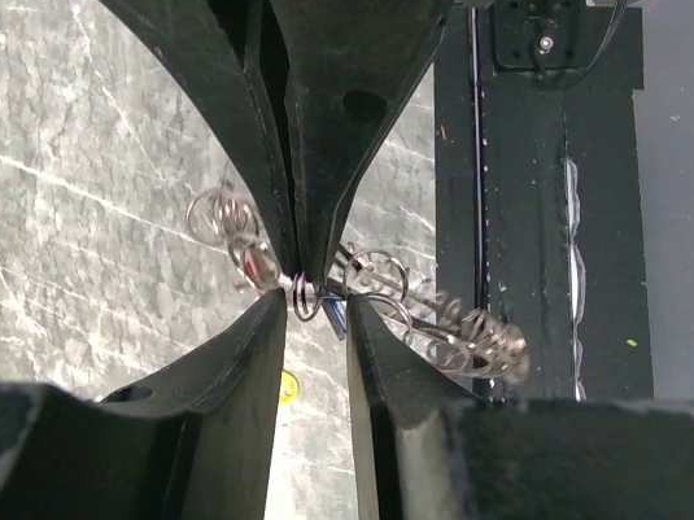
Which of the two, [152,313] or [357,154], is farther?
[152,313]

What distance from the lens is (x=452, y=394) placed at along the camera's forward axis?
0.260ft

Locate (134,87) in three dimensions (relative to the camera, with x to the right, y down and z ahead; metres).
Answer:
(-0.171, -0.138, 0.398)

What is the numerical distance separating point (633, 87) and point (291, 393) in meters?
0.348

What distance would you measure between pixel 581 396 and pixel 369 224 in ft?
0.651

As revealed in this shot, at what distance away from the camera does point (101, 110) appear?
1.303ft

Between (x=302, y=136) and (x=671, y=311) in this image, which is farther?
(x=671, y=311)

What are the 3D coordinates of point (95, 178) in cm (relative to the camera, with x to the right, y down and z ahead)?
(-19.9, -6.5, 39.4)

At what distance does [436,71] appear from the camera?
39.6 centimetres

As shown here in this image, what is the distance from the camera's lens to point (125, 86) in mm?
398

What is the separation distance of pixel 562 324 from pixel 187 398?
1.158 ft

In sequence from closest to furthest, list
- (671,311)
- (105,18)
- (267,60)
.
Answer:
(267,60) < (671,311) < (105,18)

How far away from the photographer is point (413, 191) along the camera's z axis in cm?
38.8

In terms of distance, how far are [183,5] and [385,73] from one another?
28mm

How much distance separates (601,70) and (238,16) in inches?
15.59

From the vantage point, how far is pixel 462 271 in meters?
0.384

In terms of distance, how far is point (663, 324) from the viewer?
37.5cm

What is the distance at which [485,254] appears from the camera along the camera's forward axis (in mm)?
384

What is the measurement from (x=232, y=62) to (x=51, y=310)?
0.385 meters

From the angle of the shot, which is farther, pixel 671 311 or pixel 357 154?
pixel 671 311

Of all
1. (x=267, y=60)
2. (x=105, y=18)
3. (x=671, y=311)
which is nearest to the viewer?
(x=267, y=60)

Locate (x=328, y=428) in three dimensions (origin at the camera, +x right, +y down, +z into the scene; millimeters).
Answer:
(-14, 125, 379)

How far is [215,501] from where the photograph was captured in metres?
0.074
